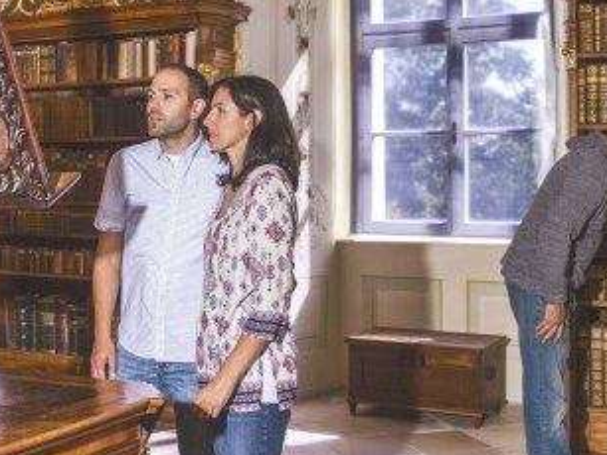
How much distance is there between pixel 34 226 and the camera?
6.43 m

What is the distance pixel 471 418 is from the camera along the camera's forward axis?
6.12 m

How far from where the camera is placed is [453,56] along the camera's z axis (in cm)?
716

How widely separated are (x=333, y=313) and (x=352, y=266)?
339mm

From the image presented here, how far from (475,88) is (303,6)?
1.28 m

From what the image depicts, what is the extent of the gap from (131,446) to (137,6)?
433 centimetres

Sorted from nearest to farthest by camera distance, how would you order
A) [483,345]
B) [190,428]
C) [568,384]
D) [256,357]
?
[256,357] → [190,428] → [568,384] → [483,345]

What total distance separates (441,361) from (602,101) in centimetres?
177

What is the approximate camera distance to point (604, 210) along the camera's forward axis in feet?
13.7

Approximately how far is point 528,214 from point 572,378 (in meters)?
1.21

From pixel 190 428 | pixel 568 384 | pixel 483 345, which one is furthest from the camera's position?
pixel 483 345

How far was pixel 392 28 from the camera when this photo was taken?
7.29 metres

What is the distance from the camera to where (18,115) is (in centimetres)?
201

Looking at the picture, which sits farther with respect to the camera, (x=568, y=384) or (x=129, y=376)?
(x=568, y=384)

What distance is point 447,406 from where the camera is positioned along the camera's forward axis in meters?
6.11

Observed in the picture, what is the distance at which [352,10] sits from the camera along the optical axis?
24.1 feet

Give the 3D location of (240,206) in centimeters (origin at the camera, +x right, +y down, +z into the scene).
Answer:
(-15, -5, 249)

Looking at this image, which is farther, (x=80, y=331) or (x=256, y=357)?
(x=80, y=331)

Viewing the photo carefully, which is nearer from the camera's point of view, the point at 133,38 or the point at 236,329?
the point at 236,329

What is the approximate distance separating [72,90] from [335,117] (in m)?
1.83

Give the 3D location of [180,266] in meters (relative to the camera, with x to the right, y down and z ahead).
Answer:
(-0.34, 0.11, 2.98)

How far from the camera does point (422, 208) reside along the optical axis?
7.30m

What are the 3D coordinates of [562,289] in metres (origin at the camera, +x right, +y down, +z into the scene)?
(0.96, 0.23, 4.09)
